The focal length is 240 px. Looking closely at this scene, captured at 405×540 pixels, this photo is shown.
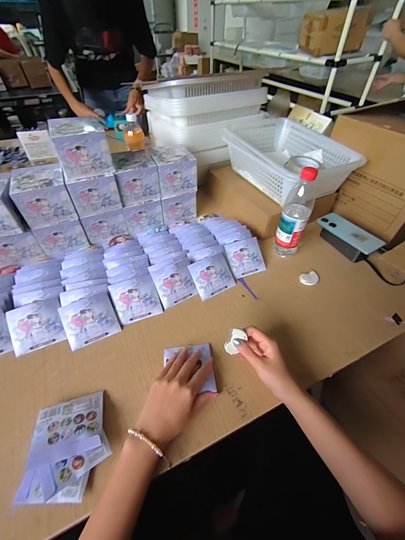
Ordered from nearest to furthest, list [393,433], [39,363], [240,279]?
[39,363] → [240,279] → [393,433]

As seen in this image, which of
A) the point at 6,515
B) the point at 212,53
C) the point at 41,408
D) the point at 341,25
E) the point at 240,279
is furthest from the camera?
the point at 212,53

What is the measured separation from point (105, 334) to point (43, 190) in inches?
13.16

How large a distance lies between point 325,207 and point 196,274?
0.468 m

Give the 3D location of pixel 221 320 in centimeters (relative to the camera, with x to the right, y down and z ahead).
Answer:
(3.9, 10.6, 50.9)

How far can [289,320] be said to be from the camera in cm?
50.2

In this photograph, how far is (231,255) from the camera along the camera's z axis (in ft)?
1.918

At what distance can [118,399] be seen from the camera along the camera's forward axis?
0.405 m

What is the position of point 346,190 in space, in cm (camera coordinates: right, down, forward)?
(42.0, -23.2, 70.6)

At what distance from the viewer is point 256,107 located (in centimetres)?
76.6

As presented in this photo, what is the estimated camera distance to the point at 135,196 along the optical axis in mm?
622

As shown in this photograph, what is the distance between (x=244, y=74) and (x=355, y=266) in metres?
0.621

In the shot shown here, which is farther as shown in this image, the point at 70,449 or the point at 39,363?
the point at 39,363

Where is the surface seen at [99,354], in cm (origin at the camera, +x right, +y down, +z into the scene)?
(-19.4, 16.0, 45.6)

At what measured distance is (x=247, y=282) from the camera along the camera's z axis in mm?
577

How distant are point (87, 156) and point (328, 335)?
2.039ft

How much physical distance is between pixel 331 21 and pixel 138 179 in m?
1.295

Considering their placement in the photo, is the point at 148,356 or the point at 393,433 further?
the point at 393,433

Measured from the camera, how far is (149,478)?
1.027 feet

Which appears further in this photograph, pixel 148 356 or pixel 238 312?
pixel 238 312

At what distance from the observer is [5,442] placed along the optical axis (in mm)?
364

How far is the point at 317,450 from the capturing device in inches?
14.16

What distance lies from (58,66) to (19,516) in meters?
1.528
